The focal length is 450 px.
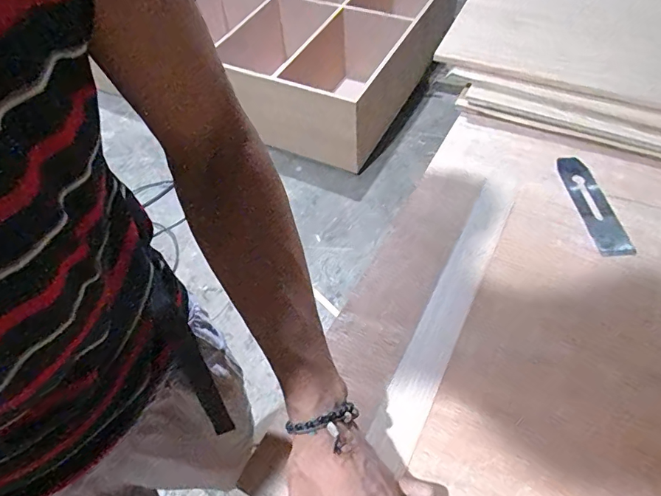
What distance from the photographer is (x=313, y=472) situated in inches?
13.83

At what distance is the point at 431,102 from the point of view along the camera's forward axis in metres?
2.334

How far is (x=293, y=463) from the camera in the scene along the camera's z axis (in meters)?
0.361

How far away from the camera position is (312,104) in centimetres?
187.2

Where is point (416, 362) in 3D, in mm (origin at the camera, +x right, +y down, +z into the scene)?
(93, 124, 488)

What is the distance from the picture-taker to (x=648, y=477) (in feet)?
1.375

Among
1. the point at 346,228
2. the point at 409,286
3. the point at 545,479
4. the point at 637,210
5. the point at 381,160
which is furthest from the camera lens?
the point at 381,160

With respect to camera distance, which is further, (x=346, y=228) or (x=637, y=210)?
(x=346, y=228)

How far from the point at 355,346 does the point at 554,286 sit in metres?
0.255

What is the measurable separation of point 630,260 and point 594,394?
185 mm

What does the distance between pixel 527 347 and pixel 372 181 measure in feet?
4.991

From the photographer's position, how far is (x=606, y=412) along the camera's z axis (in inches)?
18.06

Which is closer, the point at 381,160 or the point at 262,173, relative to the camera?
the point at 262,173

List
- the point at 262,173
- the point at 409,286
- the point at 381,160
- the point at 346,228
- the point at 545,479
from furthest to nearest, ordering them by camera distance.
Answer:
the point at 381,160
the point at 346,228
the point at 409,286
the point at 545,479
the point at 262,173

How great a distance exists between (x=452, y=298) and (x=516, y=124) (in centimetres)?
35.4

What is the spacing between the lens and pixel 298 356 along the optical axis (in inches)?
14.23

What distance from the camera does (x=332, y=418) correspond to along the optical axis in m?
0.365

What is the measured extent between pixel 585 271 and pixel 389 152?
154.3 centimetres

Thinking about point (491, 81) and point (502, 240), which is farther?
point (491, 81)

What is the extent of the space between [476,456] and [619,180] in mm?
444

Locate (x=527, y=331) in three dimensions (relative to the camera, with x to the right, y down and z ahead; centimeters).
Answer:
(22.6, 9.6, 51.5)

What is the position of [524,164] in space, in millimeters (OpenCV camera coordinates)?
(287, -124, 668)

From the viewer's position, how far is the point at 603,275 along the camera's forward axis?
543mm
